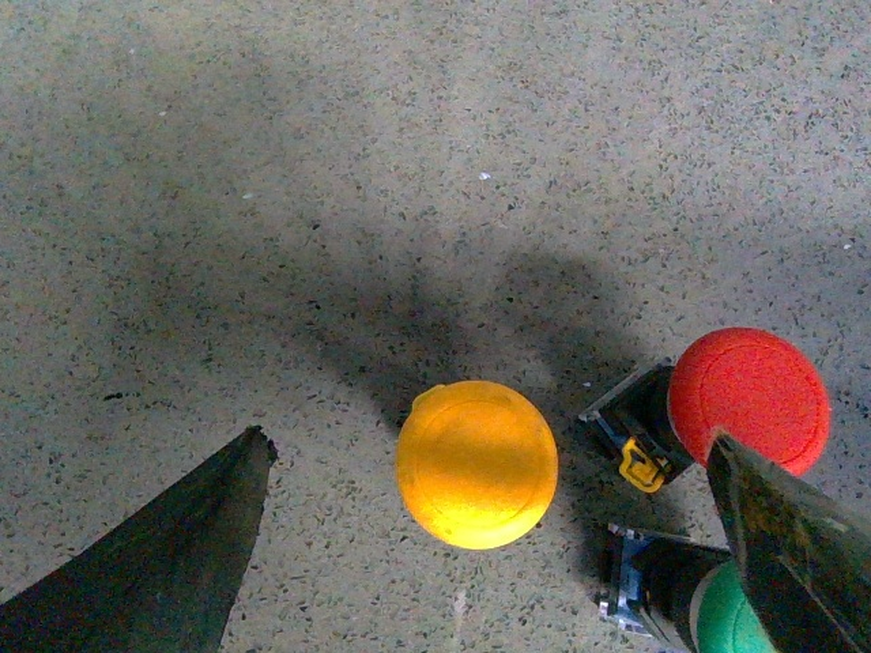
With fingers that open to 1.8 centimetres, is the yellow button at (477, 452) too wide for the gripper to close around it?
yes
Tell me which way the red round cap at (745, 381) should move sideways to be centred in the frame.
left
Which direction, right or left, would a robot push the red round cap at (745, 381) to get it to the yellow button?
left
